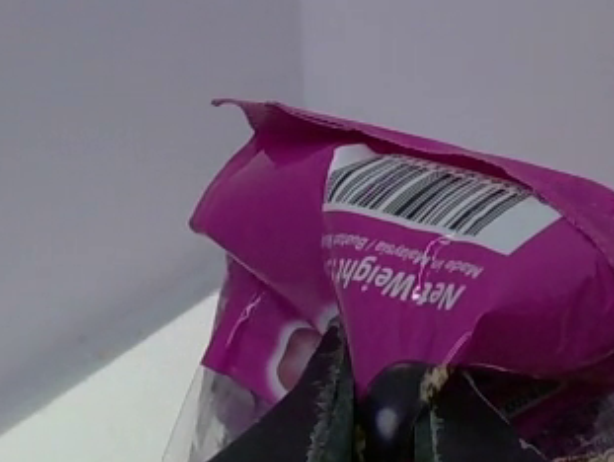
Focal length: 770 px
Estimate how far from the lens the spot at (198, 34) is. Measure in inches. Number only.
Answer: 26.1
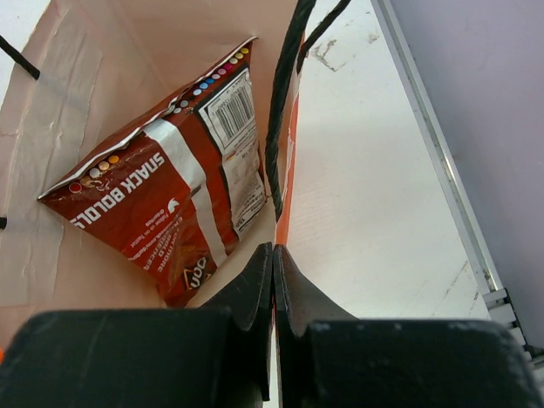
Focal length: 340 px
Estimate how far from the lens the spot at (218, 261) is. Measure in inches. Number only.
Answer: 13.1
